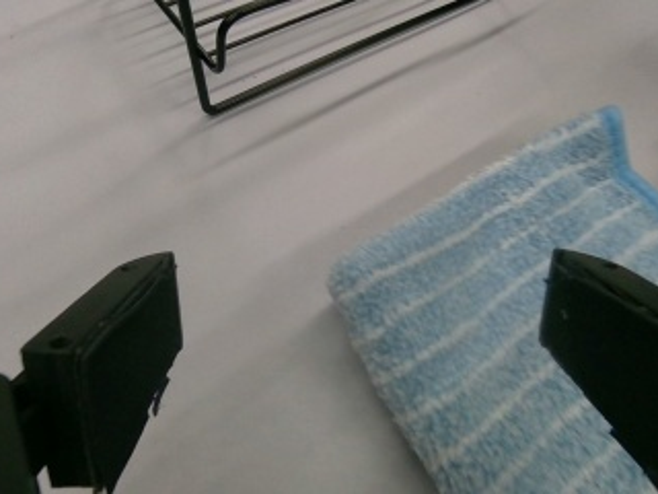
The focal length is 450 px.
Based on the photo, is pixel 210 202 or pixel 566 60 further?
pixel 566 60

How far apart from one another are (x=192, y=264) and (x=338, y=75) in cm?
12.3

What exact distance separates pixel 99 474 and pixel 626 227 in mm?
190

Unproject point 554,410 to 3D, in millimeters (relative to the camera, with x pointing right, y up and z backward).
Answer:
(71, -51, -142)

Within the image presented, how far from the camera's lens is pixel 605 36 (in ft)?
0.87

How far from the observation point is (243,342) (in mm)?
160

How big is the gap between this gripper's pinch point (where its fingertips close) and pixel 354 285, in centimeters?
3.9

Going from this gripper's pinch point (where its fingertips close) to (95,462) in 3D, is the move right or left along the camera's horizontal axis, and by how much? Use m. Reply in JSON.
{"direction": "left", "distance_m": 0.040}

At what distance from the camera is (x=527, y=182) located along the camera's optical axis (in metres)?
0.17

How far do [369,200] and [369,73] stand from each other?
7.8 centimetres

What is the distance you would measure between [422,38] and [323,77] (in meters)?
0.07

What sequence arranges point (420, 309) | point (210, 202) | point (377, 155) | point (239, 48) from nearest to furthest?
point (420, 309) → point (210, 202) → point (377, 155) → point (239, 48)

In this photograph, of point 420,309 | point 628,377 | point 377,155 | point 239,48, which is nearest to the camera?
point 628,377

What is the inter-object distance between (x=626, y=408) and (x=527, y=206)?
0.11m

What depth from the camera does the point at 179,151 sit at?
7.67 inches

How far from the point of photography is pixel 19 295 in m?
0.16

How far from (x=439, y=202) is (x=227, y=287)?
8.5cm

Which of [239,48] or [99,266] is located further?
[239,48]

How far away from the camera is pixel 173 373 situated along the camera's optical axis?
0.15 m

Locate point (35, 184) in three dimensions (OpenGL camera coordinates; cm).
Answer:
(-12.1, 2.6, -18.0)

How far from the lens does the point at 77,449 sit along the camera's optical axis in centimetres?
6.3

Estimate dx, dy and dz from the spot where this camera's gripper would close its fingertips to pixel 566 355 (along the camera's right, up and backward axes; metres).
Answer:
(0.041, -0.014, 0.025)

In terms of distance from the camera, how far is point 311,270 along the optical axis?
0.576 feet

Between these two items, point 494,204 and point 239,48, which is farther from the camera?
point 239,48

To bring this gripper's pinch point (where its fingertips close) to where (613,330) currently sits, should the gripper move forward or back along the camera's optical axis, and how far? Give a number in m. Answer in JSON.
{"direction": "back", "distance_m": 0.037}

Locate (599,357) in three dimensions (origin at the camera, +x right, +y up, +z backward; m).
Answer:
(0.048, -0.020, -0.081)

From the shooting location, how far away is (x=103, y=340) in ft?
0.21
